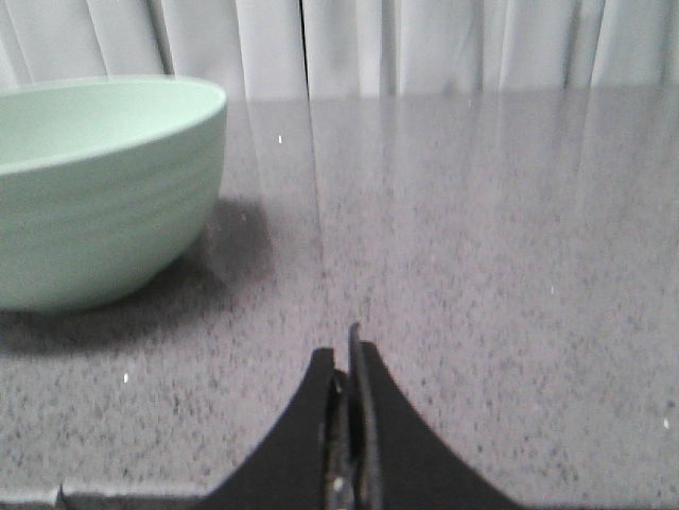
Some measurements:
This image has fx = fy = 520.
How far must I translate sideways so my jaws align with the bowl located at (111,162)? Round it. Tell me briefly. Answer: From here, 10 centimeters to the left.
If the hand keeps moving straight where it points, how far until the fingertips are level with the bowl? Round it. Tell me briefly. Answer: Still 12 centimeters.
